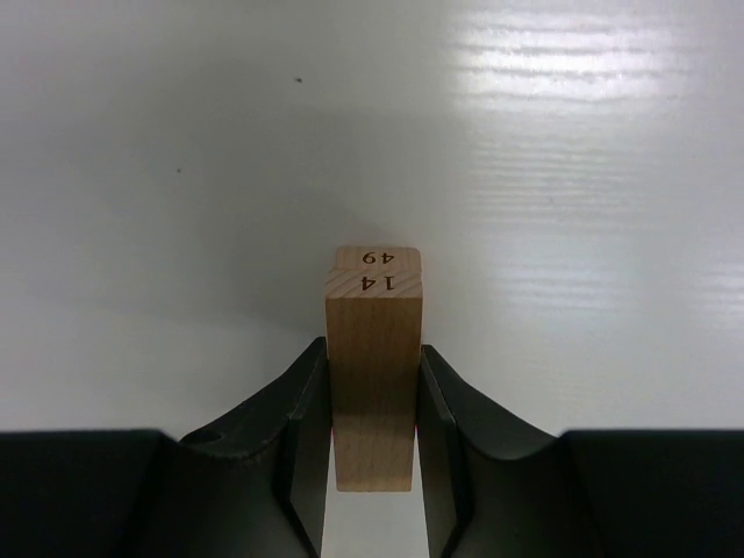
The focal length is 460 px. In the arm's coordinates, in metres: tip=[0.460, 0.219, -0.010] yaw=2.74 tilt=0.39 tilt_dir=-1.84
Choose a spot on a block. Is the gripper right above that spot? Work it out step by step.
Block: pixel (373, 305)
Spot straight below the gripper: (371, 351)
Gap right in the image ≈ 0.002 m
Gap up in the image ≈ 0.032 m
Image right, in the arm's axes = (cos(yaw), sin(yaw)) = (cos(2.74), sin(2.74)) = (-0.920, 0.391)
Image up, in the arm's axes = (-sin(yaw), cos(yaw)) = (-0.391, -0.920)
Move = gap right × image right + gap up × image up = 0.002 × (-0.920, 0.391) + 0.032 × (-0.391, -0.920) = (-0.014, -0.029) m
Goal = tip + move = (0.460, 0.219) + (-0.014, -0.029) = (0.446, 0.190) m
Length of the move = √((-0.014)² + (-0.029)²) = 0.032 m
Lined up (within 0.02 m)? 0.032 ≥ 0.02, so no
